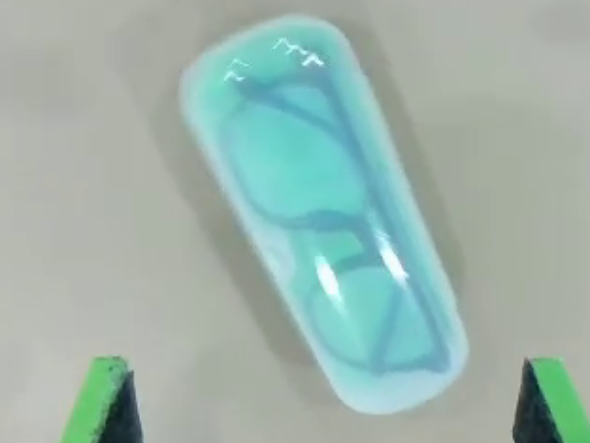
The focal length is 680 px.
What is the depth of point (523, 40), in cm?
26.4
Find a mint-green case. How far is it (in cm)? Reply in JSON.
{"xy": [321, 230], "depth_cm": 25.0}
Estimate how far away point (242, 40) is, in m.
0.228
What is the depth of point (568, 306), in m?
0.313
